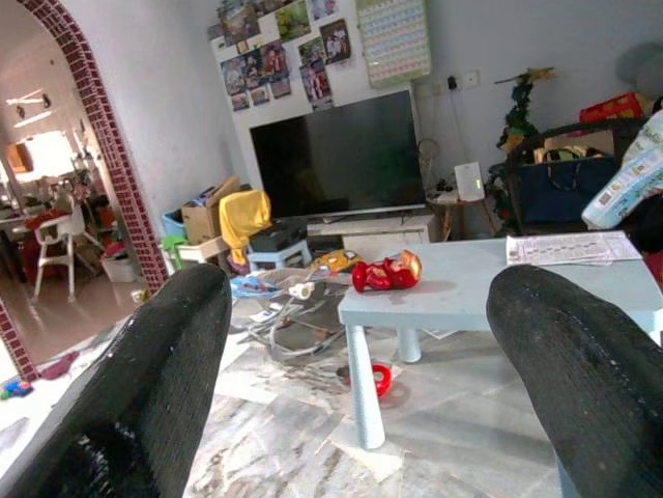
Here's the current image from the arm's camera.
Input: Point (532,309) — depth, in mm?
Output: about 82 mm
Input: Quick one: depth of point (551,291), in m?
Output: about 0.082 m
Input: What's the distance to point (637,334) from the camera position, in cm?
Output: about 6.8 cm
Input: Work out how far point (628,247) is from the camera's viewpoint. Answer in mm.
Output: about 1071 mm
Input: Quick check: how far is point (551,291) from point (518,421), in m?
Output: about 1.288 m
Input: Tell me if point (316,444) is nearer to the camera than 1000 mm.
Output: nope
